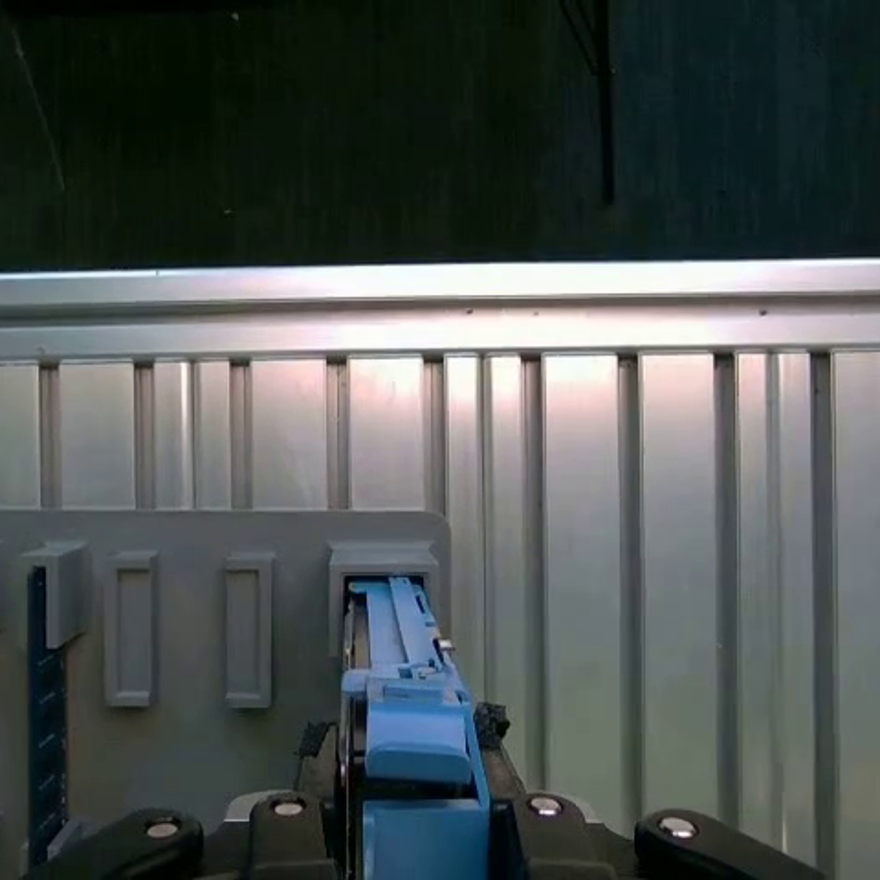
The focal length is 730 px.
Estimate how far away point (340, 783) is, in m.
0.127
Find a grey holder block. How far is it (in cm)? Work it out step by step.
Position in the image: (248, 569)
Edge pixels: (250, 554), (250, 708)
Apparent size = 708 - 554 = 154 px
Real size ~ 6.0 cm
Depth = focal length * real size / apparent size = 730 * 6.0 / 154 = 28.4 cm
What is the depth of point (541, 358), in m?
0.297
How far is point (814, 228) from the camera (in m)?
1.119
